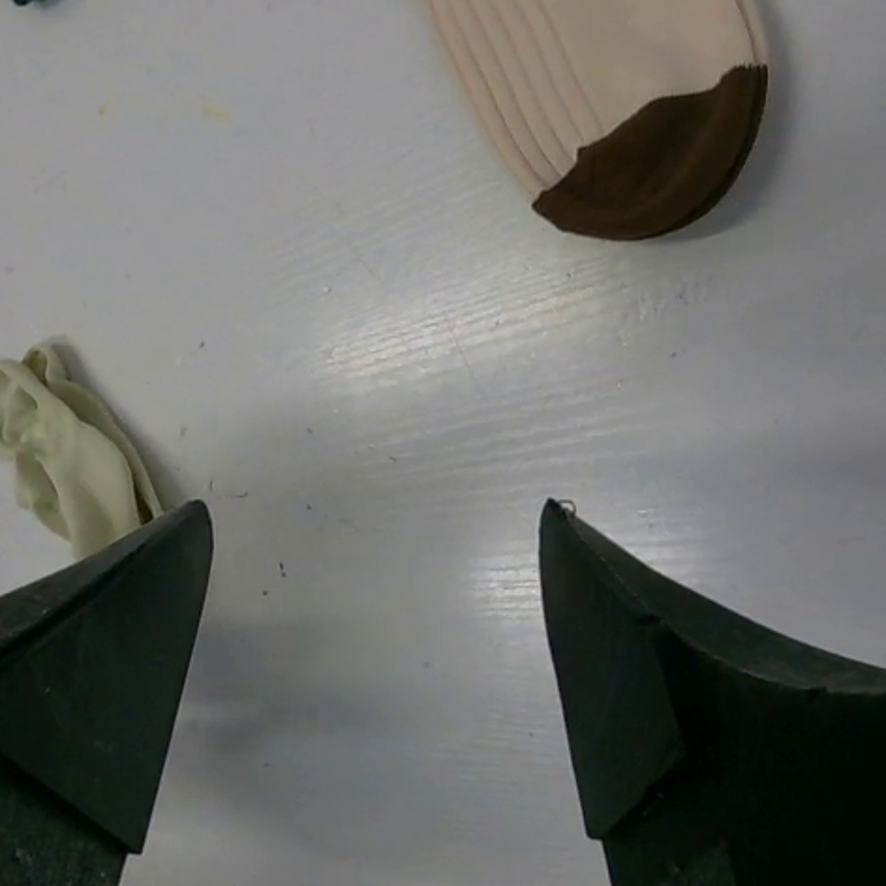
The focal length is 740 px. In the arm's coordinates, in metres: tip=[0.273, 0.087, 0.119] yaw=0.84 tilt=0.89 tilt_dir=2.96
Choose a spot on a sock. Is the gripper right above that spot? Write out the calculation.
Sock: pixel (618, 96)
Spot straight below the gripper: (569, 446)
Gap right in the image ≈ 0.014 m
Gap up in the image ≈ 0.104 m
Image right, in the arm's axes = (cos(yaw), sin(yaw)) = (cos(0.84), sin(0.84)) = (0.667, 0.745)
Image up, in the arm's axes = (-sin(yaw), cos(yaw)) = (-0.745, 0.667)
Move = gap right · image right + gap up · image up = 0.014 · (0.667, 0.745) + 0.104 · (-0.745, 0.667) = (-0.068, 0.080) m
New position = tip + move = (0.273, 0.087) + (-0.068, 0.080) = (0.205, 0.167) m
Distance to move = √((-0.068)² + 0.080²) = 0.105 m
Lined up (within 0.02 m)? 0.105 ≥ 0.02, so no
